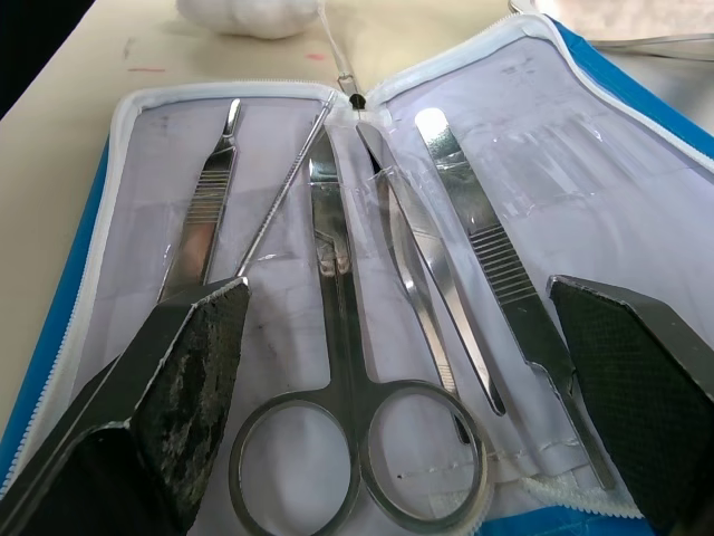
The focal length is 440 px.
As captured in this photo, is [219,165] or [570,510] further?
[219,165]

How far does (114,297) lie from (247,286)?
3.0cm

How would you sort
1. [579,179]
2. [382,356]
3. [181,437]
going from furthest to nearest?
[579,179] → [382,356] → [181,437]

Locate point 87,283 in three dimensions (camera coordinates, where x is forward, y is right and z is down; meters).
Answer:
(0.100, -0.062, 0.004)

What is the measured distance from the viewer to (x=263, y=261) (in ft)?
0.349

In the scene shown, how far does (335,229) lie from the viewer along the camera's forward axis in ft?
0.376

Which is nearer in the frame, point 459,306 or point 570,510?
point 570,510

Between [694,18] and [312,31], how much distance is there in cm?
19.4

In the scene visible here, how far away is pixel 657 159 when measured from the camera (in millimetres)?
117

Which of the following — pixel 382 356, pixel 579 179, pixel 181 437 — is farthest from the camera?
pixel 579 179

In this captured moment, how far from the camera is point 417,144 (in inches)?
5.45

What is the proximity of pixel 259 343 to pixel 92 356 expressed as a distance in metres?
0.033

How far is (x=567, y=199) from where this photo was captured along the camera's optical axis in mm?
115

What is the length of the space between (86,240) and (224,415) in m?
0.070

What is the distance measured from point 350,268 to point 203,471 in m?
0.054

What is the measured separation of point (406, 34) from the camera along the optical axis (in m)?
0.211

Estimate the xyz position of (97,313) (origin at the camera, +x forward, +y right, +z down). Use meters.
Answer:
(0.093, -0.056, 0.010)

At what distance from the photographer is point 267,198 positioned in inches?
4.78

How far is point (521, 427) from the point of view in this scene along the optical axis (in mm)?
82

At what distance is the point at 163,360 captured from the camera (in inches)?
2.42

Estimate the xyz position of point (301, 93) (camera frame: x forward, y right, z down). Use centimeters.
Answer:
(15.8, -2.0, -6.2)

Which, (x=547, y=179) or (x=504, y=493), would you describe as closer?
(x=504, y=493)

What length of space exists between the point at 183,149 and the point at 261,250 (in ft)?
0.171
